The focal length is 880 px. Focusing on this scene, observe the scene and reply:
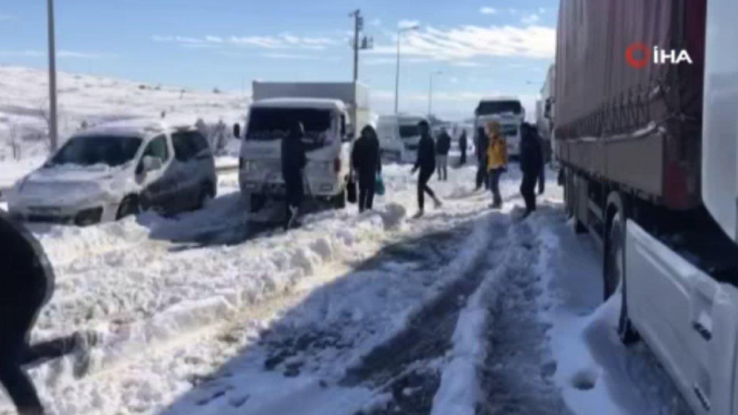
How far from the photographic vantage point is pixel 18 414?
4.98 m

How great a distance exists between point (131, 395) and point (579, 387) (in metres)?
3.05

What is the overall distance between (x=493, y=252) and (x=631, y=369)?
6102 mm

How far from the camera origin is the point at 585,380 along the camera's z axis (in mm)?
6074

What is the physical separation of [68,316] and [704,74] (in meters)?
5.94

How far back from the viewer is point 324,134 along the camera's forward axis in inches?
670

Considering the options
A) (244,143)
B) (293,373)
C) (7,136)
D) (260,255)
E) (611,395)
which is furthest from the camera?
(7,136)

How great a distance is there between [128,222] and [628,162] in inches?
359

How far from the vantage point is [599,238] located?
9.58 m

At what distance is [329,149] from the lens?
16.8 meters

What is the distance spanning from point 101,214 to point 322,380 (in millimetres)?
8248

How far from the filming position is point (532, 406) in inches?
226

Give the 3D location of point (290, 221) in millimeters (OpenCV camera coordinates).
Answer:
(-1297, 234, 14633)

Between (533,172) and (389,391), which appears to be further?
(533,172)

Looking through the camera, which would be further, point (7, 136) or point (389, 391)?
point (7, 136)

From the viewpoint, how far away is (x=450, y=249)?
1273 cm

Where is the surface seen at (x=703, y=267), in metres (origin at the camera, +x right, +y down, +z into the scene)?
(1.62, 0.29, 4.27)

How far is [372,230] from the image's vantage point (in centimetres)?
1402

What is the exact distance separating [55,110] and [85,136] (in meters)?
9.28

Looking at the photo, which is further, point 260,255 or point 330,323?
point 260,255

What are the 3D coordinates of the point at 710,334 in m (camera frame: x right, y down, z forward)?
(1.43, 0.53, 3.69)

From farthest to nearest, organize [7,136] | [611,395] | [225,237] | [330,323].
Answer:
[7,136] → [225,237] → [330,323] → [611,395]

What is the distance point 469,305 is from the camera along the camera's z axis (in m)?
8.62
